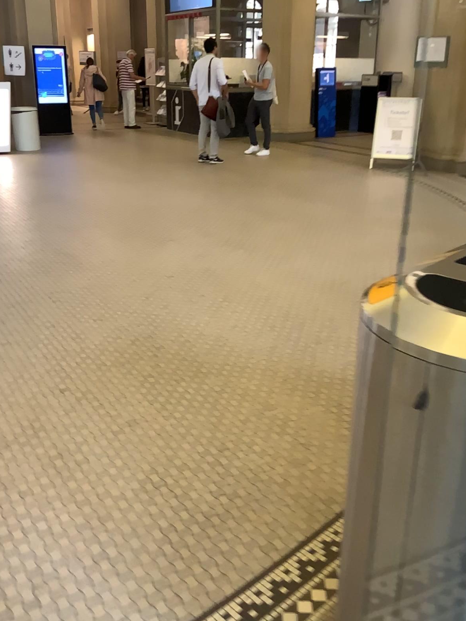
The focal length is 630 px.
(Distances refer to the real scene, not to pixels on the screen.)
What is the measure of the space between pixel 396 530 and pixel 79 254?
13.3 ft

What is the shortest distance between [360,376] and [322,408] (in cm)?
157

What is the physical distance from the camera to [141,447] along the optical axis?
8.37ft

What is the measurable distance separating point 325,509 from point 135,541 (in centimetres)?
66

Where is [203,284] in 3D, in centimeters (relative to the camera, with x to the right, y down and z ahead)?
(-20, -18, 437)

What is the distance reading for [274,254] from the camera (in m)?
4.98

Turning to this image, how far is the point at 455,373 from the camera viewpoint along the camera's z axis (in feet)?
3.67

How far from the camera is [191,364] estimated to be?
324 cm

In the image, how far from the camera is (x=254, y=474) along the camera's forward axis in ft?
7.88

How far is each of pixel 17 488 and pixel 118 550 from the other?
52 cm

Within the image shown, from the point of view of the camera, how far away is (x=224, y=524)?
2.14m

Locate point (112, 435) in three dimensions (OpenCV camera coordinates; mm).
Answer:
(-502, 519, 2622)

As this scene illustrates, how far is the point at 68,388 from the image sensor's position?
2.99 meters

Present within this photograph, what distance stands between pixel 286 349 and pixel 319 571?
1.58 meters

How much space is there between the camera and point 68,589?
1864mm

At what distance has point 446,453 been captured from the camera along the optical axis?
1.18 meters

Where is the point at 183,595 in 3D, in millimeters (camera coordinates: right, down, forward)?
(-145, 826, 1849)

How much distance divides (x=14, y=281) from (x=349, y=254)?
254 centimetres
